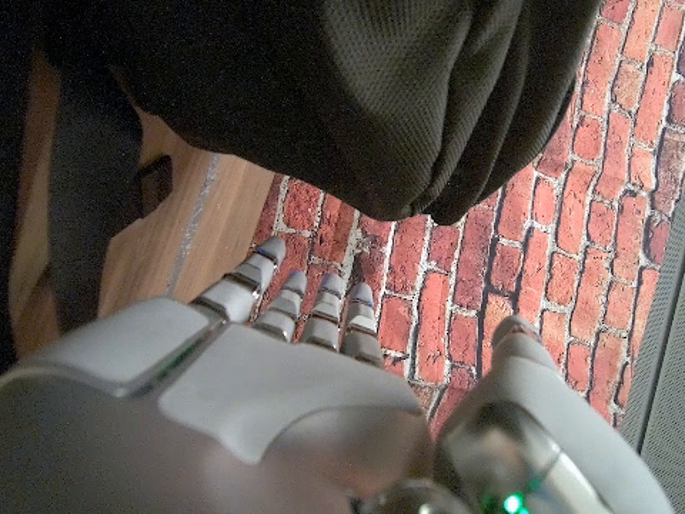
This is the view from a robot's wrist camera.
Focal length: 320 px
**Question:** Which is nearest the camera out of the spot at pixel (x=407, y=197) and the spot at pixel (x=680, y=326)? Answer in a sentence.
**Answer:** That's the spot at pixel (x=407, y=197).

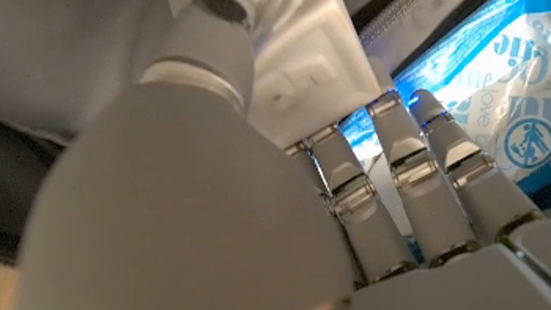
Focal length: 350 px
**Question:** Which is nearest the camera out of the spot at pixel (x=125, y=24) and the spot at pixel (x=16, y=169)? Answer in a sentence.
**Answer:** That's the spot at pixel (x=125, y=24).

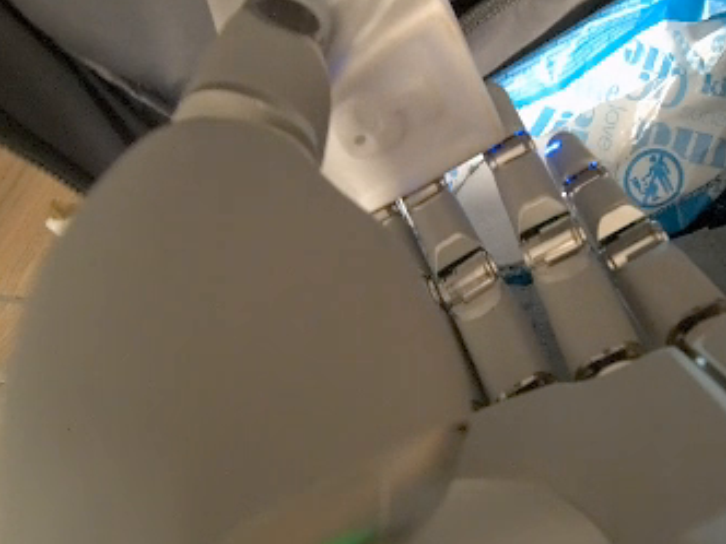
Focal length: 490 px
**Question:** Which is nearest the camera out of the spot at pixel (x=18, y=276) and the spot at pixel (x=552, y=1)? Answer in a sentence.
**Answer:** That's the spot at pixel (x=552, y=1).

